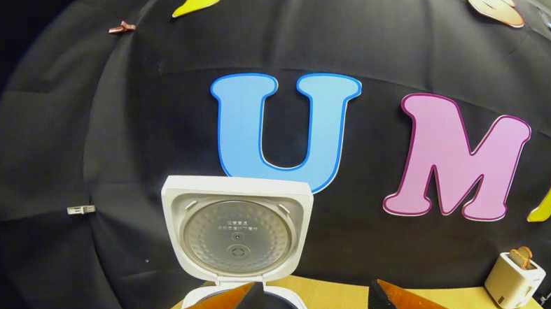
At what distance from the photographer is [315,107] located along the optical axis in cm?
45.4

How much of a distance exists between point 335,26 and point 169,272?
3.338 ft

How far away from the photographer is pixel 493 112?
313 millimetres

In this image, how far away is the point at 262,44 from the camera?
1.574 ft

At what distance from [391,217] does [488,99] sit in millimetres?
396

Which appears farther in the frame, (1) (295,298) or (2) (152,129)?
(2) (152,129)

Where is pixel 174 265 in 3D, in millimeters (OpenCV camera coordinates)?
(-406, 447, 692)

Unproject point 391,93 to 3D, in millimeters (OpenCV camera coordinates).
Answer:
(227, -151, 401)

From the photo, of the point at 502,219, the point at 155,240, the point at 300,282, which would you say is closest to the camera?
the point at 502,219

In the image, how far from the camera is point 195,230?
346 millimetres

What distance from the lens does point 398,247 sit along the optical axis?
17.76 inches

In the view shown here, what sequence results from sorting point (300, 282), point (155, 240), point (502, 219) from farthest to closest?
point (155, 240)
point (300, 282)
point (502, 219)

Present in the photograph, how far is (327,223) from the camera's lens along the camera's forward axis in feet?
1.626

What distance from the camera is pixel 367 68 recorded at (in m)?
0.411

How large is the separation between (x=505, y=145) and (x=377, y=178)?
331mm

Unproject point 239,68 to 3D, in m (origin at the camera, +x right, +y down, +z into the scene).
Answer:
(-0.094, -0.234, 0.501)

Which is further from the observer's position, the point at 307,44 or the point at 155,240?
the point at 155,240

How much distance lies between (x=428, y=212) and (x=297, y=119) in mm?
382

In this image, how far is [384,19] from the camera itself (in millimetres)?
383

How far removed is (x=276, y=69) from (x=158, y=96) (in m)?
0.368

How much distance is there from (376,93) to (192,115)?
1.452 feet

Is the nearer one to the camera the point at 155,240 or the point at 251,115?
the point at 251,115

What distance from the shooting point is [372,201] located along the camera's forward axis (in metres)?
0.450
